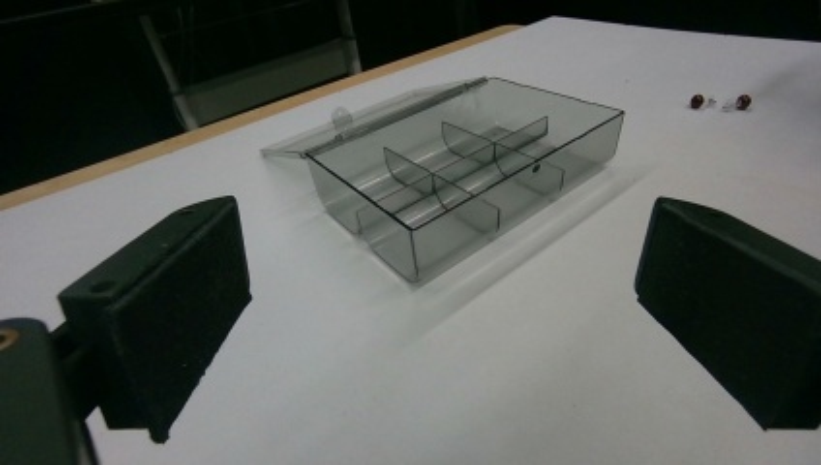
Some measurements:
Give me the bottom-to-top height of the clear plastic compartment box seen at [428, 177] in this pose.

4.7 cm.

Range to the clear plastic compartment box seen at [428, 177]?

30.0 cm.

